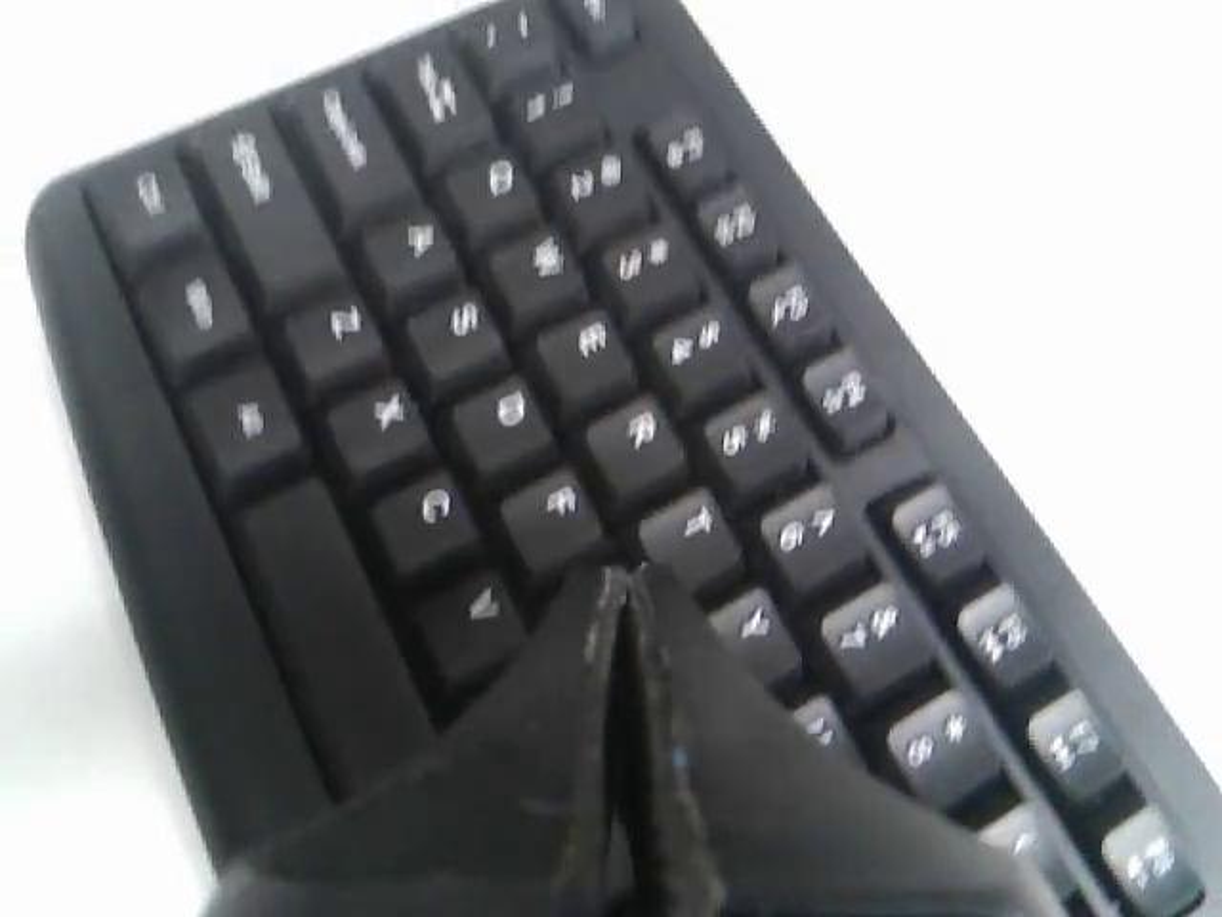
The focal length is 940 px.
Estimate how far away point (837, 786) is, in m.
0.067
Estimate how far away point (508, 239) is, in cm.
17.9
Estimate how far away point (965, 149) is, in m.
0.218
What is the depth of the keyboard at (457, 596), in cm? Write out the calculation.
Actual size ≈ 14.6 cm
Edges: (159, 700), (963, 421)
Apparent size = sqrt((963 - 159)^2 + (700 - 421)^2) = 851 px
Distance from the camera = focal length * actual size / apparent size = 940 * 14.6 / 851 = 16.1 cm
